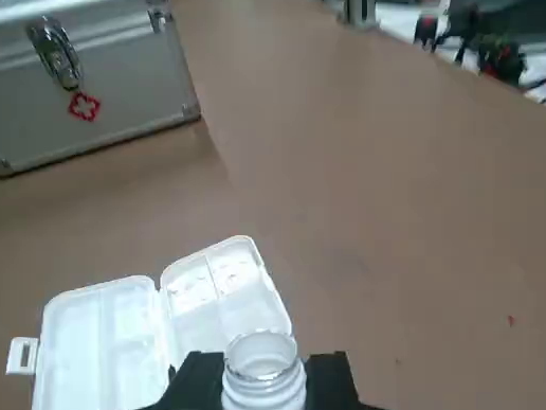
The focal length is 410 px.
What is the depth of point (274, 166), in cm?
42.0
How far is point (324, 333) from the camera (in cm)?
26.9
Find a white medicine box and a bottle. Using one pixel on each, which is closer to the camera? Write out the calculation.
White medicine box: at (107, 345), depth: about 26.6 cm
Bottle: at (265, 376), depth: about 11.8 cm
Comparison: 11.8 < 26.6
Closer to the camera: bottle
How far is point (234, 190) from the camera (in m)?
0.399
